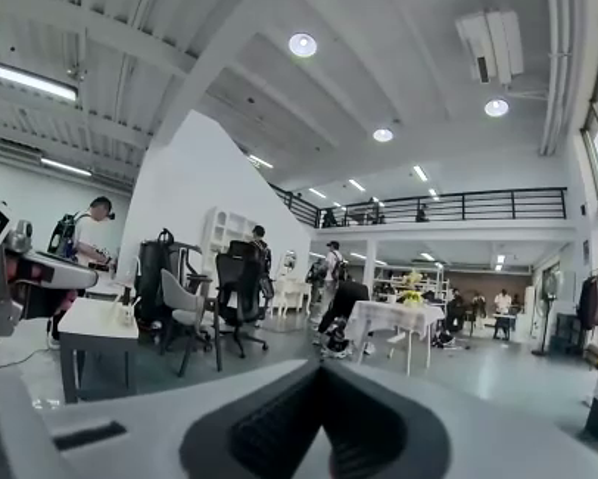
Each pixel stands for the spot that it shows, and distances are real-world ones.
The spot at <335, 74> and the spot at <489, 173>: distance? No need to be exact. Tell me briefly.
About 473 centimeters apart.
Say the depth of the spot at <148, 75>. No need to be exact. Tell me briefly.
Depth: 180 centimeters.
Next: the spot at <251, 198> or the spot at <184, 230>, which is closer to the camera? Answer in a sentence.
The spot at <184, 230> is nearer.
What's the range from the camera to the spot at <430, 373>? No need to be exact. Answer in a sentence.
I'd estimate 191 centimeters.
